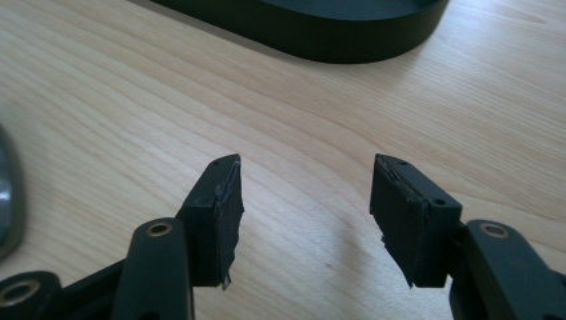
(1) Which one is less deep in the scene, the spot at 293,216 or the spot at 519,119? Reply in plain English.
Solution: Depth-wise, of the spot at 293,216 and the spot at 519,119, the nearer is the spot at 293,216.
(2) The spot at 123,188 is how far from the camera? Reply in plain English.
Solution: The camera sees the spot at 123,188 at a depth of 5.3 inches.
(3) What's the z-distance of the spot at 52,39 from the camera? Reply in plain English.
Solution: From the lens, the spot at 52,39 is about 7.3 inches away.
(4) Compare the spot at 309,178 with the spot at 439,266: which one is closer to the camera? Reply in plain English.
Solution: Weighing the spot at 309,178 against the spot at 439,266 for camera distance, the nearer is the spot at 439,266.
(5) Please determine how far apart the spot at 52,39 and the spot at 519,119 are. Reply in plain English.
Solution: The spot at 52,39 and the spot at 519,119 are 11.2 inches apart.
